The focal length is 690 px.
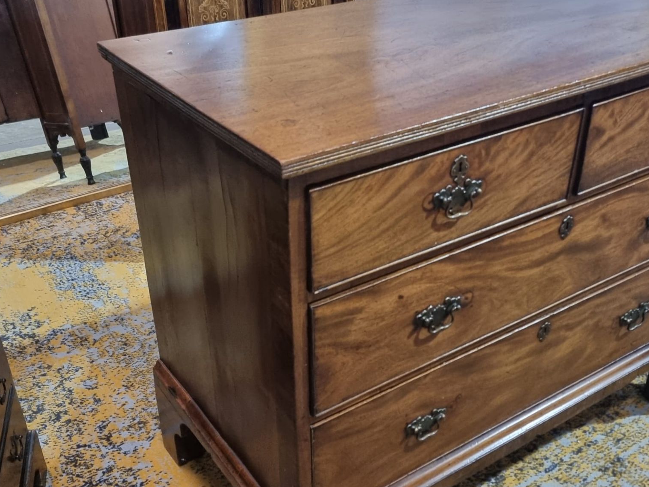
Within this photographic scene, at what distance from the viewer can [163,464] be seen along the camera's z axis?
1.59 metres

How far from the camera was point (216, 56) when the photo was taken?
1183 millimetres

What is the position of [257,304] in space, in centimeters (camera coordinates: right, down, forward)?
(-10, 9, 103)

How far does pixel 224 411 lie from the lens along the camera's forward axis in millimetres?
1315

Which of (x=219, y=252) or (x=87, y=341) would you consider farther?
(x=87, y=341)

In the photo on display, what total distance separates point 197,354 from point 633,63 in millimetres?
929

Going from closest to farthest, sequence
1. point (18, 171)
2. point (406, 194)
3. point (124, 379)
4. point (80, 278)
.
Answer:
point (406, 194), point (124, 379), point (80, 278), point (18, 171)

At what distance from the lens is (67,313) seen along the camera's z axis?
2.12m

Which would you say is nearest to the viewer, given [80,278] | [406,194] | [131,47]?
[406,194]

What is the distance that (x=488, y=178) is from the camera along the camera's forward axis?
41.1 inches

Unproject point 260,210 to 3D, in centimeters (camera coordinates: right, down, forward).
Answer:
(-9, -4, 93)

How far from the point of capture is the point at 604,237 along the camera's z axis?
1308mm

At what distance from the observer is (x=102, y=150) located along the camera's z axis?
124 inches

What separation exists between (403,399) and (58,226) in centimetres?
189

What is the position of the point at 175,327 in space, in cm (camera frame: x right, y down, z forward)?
(-30, 17, 140)

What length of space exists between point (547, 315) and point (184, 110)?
0.78m

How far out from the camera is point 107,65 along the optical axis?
2756mm

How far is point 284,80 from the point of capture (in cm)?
107

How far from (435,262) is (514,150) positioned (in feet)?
0.68

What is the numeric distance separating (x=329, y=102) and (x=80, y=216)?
1.99 metres

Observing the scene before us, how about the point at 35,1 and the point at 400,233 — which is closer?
the point at 400,233

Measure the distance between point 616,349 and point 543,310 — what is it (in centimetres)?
35

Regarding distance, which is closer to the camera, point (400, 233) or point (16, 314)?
point (400, 233)
